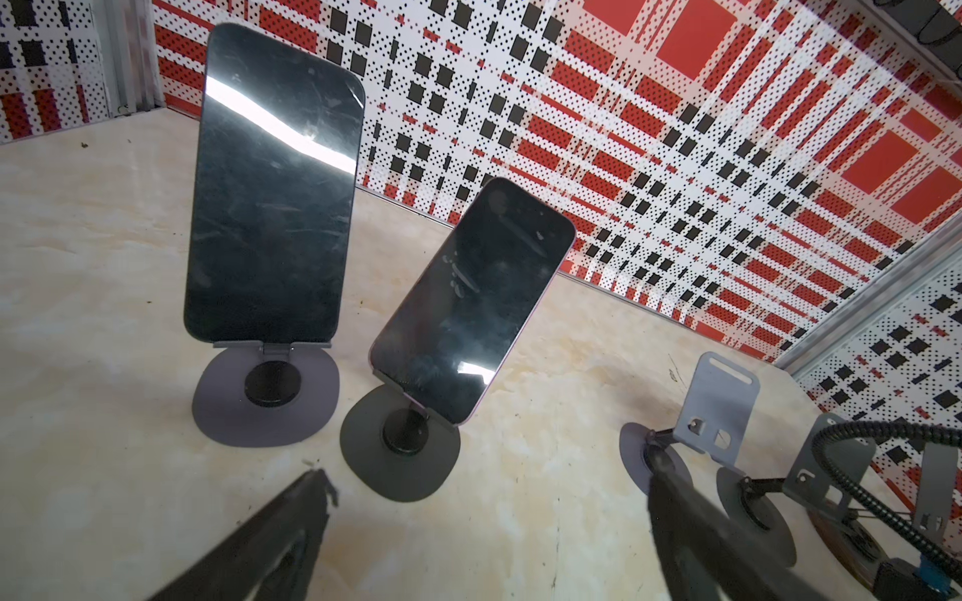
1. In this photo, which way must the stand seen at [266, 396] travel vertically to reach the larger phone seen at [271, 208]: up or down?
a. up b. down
a. up
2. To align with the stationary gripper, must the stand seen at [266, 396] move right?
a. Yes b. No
a. Yes
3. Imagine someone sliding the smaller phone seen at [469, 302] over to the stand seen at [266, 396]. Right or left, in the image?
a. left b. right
a. left
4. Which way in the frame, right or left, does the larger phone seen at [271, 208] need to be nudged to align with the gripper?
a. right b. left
a. right
